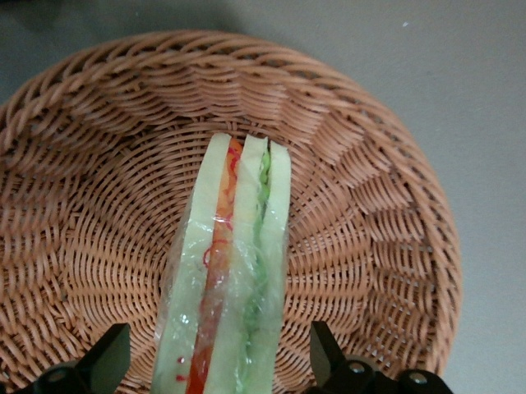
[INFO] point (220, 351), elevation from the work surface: 0.112 m
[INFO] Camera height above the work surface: 0.215 m
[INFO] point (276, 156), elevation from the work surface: 0.033 m
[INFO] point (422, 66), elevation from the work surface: 0.000 m
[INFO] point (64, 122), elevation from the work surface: 0.041 m
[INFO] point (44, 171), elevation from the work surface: 0.033 m
